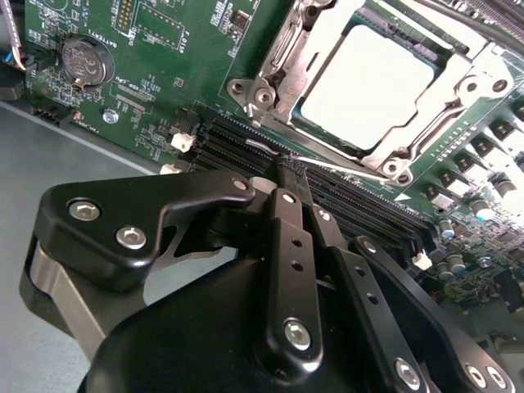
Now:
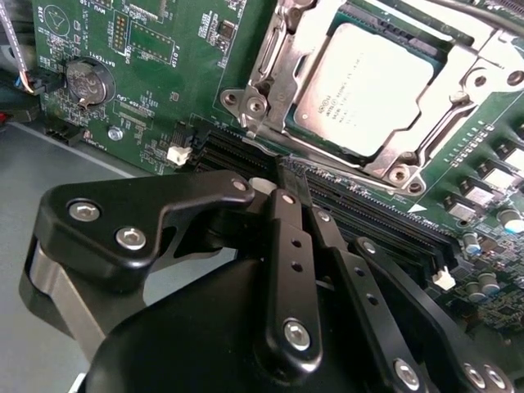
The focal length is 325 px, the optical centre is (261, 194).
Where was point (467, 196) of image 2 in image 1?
[448, 188]
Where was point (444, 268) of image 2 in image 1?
[422, 251]
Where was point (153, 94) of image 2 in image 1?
[156, 78]
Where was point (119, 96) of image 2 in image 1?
[118, 78]
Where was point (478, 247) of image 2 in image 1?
[452, 232]
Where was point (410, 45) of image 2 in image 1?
[415, 50]
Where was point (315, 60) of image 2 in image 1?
[327, 57]
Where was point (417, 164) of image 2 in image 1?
[409, 158]
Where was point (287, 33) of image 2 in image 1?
[303, 29]
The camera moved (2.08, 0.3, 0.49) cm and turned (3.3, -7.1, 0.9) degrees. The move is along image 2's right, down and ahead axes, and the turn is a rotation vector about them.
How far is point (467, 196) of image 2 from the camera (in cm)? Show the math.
Match in image 1: (448, 188)
Lens distortion: small
Without the rotation = (448, 188) rotated by (-3.3, 7.1, -0.9) degrees = (506, 204)
Disparity in x = 506 − 467 = 39 px
Pixels from centre = 506 − 261 = 245 px
Depth = (focal length × move right − pixels from centre × move ahead) ÷ disparity = (325 × 2.08 − 245 × 0.49) ÷ 39 = (676 − 120.05) ÷ 39 = 555.95 ÷ 39 = 14.3 cm
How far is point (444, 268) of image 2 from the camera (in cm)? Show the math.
Match in image 1: (422, 251)
Lens distortion: small
Without the rotation = (422, 251) rotated by (-3.3, 7.1, -0.9) degrees = (479, 272)
Disparity in x = 479 − 444 = 35 px
Pixels from centre = 479 − 261 = 218 px
Depth = (focal length × move right − pixels from centre × move ahead) ÷ disparity = (325 × 2.08 − 218 × 0.49) ÷ 35 = (676 − 106.82) ÷ 35 = 569.18 ÷ 35 = 16.3 cm
